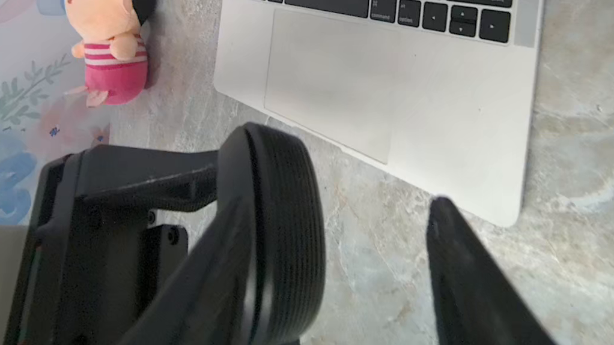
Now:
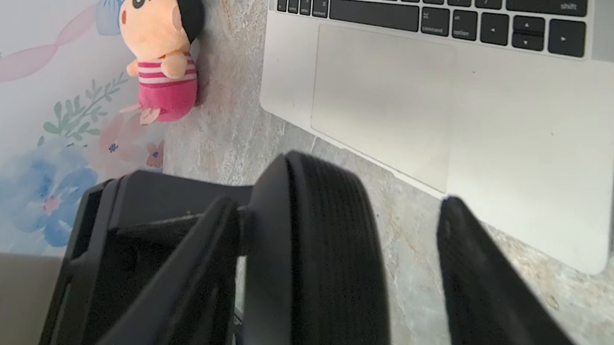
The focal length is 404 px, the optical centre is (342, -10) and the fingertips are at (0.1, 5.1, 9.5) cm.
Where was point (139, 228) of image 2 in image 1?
[105, 194]
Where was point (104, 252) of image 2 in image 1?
[73, 216]
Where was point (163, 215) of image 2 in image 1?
[128, 181]
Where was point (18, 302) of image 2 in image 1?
out of view
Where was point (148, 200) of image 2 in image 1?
[112, 168]
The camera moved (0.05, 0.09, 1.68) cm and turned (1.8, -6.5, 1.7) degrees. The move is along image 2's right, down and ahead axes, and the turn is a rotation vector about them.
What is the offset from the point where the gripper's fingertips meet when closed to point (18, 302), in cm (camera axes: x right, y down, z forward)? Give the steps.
In image 1: out of view, so can't triangulate
Depth ≈ 13.2 cm
Right of the camera ≈ -10.6 cm
Down from the camera ≈ 9.6 cm
Offset = (right, down, depth) − fingertips = (-10.6, 9.6, 13.2) − (0.1, 5.1, 9.5) = (-10.7, 4.5, 3.7) cm
If I closed now, would that point be between the fingertips? no
